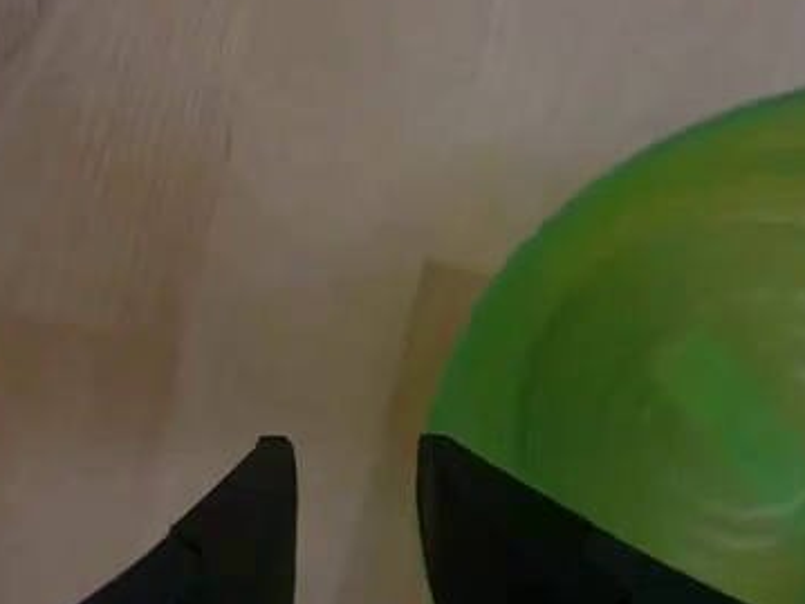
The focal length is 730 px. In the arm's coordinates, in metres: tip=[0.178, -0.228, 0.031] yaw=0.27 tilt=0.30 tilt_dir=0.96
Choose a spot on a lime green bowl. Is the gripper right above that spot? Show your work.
Lime green bowl: pixel (741, 378)
Where the gripper would land: (302, 402)
Gap right in the image ≈ 0.087 m
Gap up in the image ≈ 0.005 m
Image right, in the arm's axes = (cos(yaw), sin(yaw)) = (cos(0.27), sin(0.27)) = (0.964, 0.267)
Image up, in the arm's axes = (-sin(yaw), cos(yaw)) = (-0.267, 0.964)
Move = gap right · image right + gap up · image up = 0.087 · (0.964, 0.267) + 0.005 · (-0.267, 0.964) = (0.083, 0.028) m
New position = tip + move = (0.178, -0.228) + (0.083, 0.028) = (0.261, -0.200) m
Distance to move = √(0.083² + 0.028²) = 0.088 m
Lined up (within 0.02 m)? 0.088 ≥ 0.02, so no
